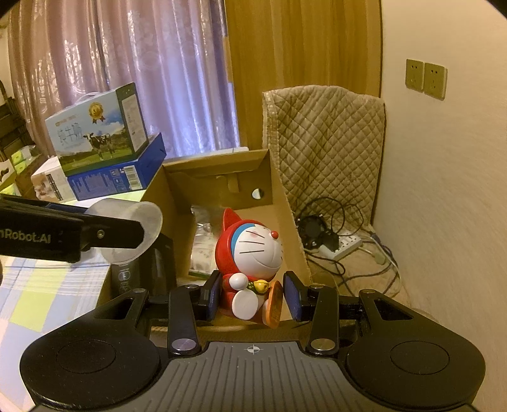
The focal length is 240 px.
Answer up or down. In the frame, which way is the brown cardboard box seen at 224,181 from the toy?
Up
Which way along the image's horizontal axis does the barcode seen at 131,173 need to go to meet the brown cardboard box seen at 224,181? Reply with left or right.
Right
If the robot picked up the toy and carried it to the barcode, would that object end up farther from the camera or closer to it than where it started?
Farther
Getting the barcode to the toy means moving it which way on screen, right or left?
Right
If the barcode were slid to the toy, which way would it move in the image, down or up?
Down
If the toy is the reference, is the brown cardboard box seen at 224,181 farther from the camera or closer?
Farther
